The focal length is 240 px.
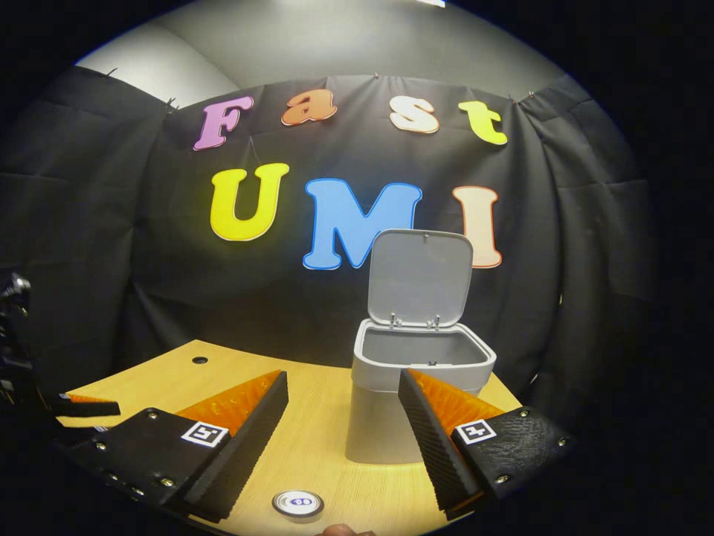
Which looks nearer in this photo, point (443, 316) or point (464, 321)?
point (443, 316)

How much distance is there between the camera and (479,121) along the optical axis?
0.64 meters

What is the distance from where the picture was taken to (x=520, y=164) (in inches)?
25.13

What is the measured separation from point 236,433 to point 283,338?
67.4 centimetres

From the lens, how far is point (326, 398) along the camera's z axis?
499mm

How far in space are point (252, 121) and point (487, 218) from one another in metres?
0.91

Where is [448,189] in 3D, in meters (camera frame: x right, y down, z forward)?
(0.285, -0.274, 0.658)

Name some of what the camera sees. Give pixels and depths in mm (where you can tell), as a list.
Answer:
- pop can (297, 505)
- garbage bin (387, 417): 255 mm
- desktop (321, 447): 322 mm

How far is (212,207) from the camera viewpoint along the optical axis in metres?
0.66

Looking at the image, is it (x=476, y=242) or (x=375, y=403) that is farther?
(x=476, y=242)

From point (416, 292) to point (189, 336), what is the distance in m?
0.79

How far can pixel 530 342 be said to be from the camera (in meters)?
0.65

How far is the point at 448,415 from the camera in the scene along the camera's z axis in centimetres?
8.1

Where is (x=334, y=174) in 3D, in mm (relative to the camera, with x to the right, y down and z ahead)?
(-65, -320, 666)

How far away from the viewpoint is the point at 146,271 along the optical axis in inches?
23.91

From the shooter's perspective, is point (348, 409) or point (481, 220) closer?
point (348, 409)

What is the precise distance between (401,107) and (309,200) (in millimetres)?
522

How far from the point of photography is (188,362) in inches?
19.93
